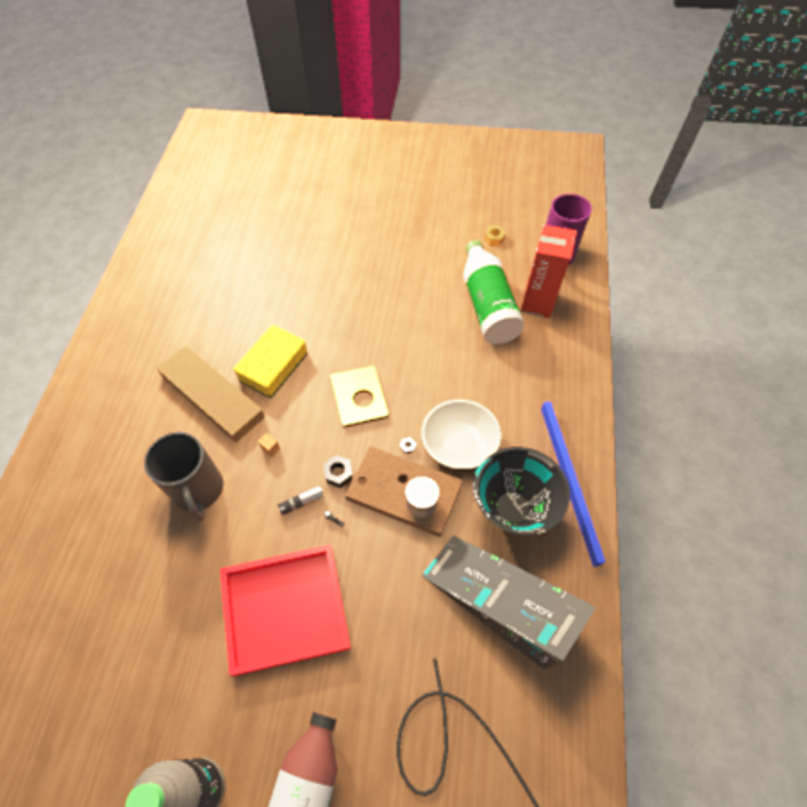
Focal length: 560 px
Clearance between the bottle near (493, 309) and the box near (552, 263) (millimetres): 16
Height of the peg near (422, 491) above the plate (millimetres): 39
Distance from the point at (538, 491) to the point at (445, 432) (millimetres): 164
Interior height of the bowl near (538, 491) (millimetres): 65
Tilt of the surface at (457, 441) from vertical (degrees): 90
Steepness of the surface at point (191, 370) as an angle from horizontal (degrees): 0
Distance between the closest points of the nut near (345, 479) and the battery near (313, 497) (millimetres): 13
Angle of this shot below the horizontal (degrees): 58
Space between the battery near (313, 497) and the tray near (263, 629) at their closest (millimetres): 61
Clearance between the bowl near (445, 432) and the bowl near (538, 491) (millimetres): 25
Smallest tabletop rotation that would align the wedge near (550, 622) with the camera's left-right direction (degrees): 38
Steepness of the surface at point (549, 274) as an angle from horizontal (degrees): 90
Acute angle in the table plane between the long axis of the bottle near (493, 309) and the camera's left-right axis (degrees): 79
